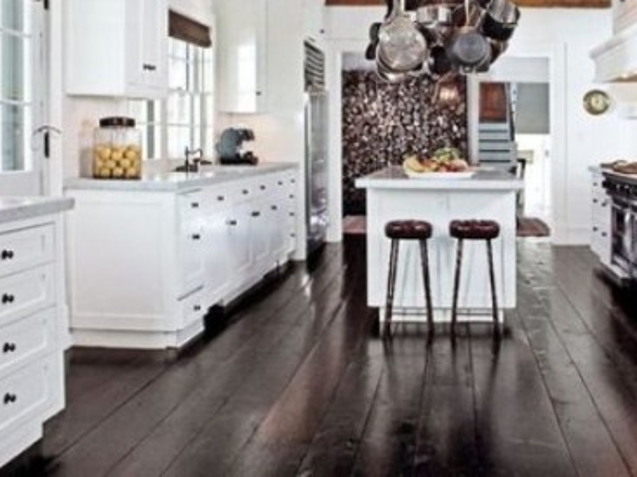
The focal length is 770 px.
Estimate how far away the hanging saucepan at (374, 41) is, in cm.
585.9
